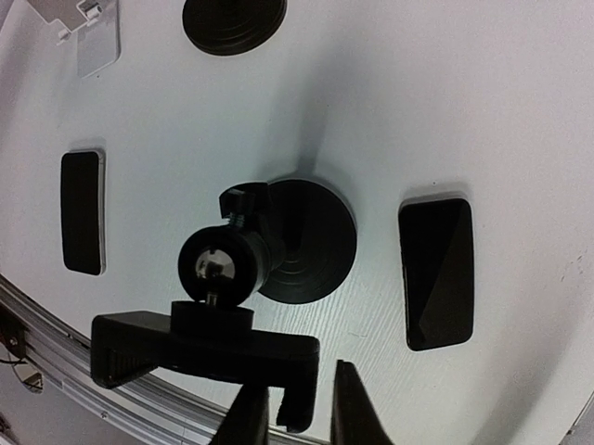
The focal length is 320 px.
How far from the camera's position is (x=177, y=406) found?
0.332 metres

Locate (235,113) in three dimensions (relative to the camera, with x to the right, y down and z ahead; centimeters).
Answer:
(-5.4, -10.7, 29.5)

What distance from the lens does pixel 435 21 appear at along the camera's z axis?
0.257 meters

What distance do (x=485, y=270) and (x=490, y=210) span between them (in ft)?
0.193

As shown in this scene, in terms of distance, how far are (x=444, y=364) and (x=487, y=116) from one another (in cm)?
25.8

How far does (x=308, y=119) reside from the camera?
0.938ft

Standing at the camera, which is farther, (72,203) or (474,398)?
(72,203)

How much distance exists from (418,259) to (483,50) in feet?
0.742

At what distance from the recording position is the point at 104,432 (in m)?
0.353

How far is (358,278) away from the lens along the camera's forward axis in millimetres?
293

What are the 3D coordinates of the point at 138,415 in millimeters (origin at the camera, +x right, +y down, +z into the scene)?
(-202, 256, 338)

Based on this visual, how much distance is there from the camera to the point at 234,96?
293mm

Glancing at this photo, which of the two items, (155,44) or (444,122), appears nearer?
(444,122)

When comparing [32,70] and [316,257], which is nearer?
[316,257]

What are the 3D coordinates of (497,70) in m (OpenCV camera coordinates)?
(0.211, -0.155, 0.253)

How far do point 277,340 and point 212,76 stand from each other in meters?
0.283

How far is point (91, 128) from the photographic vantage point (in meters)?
0.320

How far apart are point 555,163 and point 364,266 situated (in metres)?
0.237

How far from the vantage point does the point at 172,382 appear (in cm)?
33.5

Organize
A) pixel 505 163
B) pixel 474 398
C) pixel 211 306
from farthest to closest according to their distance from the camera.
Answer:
pixel 474 398 > pixel 505 163 > pixel 211 306

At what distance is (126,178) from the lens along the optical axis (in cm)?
31.7

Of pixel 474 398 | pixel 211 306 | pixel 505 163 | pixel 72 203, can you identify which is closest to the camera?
pixel 211 306

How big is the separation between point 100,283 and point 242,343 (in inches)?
13.04
